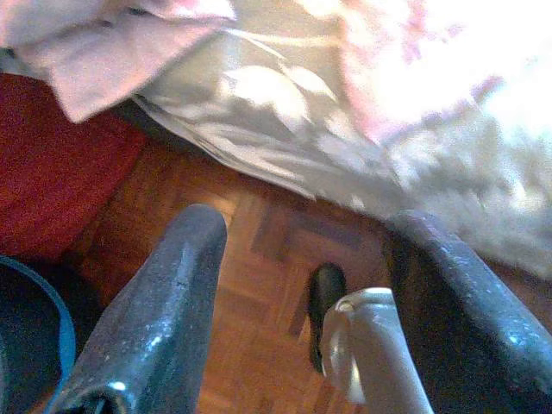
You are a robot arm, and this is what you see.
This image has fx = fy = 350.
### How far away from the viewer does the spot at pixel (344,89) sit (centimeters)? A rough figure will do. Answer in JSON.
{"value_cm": 24}

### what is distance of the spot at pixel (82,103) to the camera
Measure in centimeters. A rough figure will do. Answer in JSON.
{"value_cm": 30}

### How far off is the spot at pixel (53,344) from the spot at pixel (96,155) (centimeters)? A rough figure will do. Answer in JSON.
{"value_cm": 31}

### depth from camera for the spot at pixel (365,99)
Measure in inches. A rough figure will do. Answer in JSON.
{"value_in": 9}

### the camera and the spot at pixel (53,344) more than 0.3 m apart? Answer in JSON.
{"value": true}

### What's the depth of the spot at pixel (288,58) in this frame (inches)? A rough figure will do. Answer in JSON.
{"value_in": 10}

